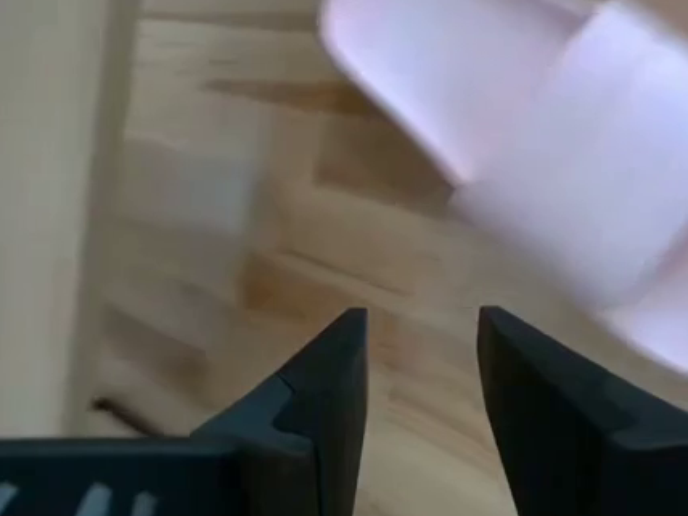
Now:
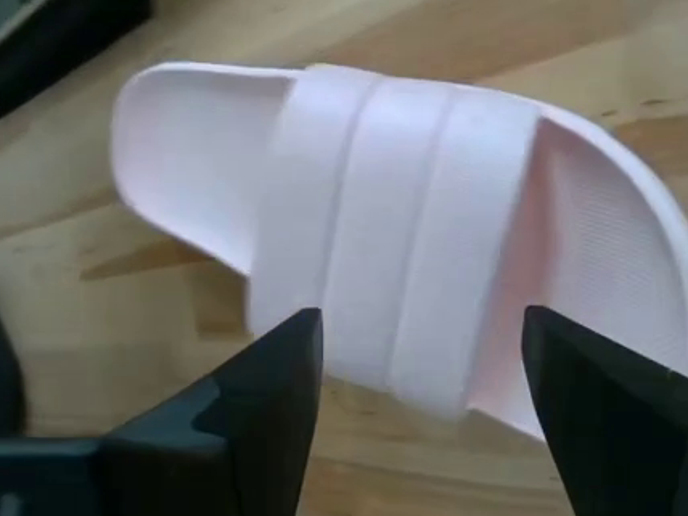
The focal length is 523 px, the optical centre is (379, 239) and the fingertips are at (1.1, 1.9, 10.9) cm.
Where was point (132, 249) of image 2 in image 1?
[275, 80]
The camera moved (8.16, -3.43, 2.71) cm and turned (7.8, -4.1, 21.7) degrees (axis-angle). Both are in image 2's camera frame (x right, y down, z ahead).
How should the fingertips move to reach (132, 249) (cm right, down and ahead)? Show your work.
In image 1: (275, 80)
Lens distortion: small
Corrected for the turn = (275, 80) rotated by (-7.8, 4.1, -21.7) degrees = (279, 196)
Disparity in x = 279 - 132 = 147 px
Pixels from centre = 279 - 379 = -100 px
Depth = (focal length × move right - pixels from centre × move ahead) / disparity = (523 × 8.16 - (-100) × 2.71) / 147 = (4267.68 - (-271)) / 147 = 4538.68 / 147 = 30.9 cm
Right of the camera = (x - centre x) × depth / focal length = (132 - 379) × 30.9 / 523 = -14.6 cm
Down from the camera = (y - centre y) × depth / focal length = (249 - 239) × 30.9 / 523 = 0.6 cm
From the fingertips = (right, down, depth) - fingertips = (-14.6, 0.6, 30.9) - (1.1, 1.9, 10.9) = (-15.7, -1.3, 20.0) cm
Would the fingertips close on that exact spot? no
